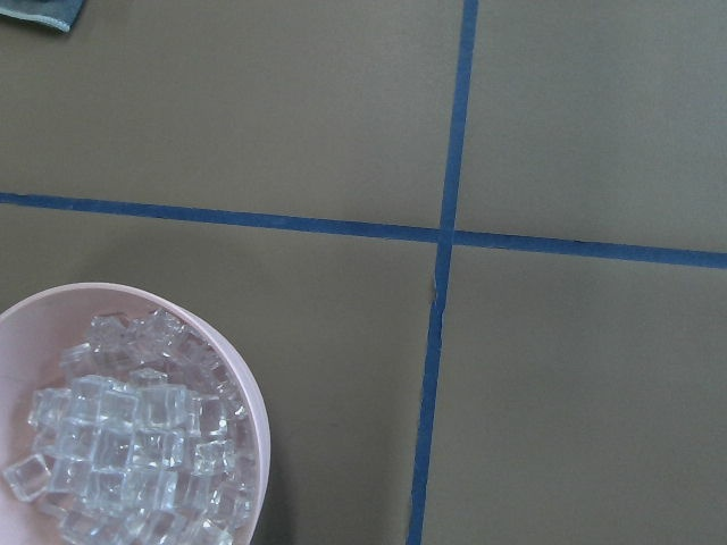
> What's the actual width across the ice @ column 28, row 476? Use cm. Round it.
3
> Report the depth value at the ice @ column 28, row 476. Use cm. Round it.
34
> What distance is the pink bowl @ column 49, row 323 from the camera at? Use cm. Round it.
33
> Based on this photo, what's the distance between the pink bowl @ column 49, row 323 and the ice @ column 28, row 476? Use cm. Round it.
10
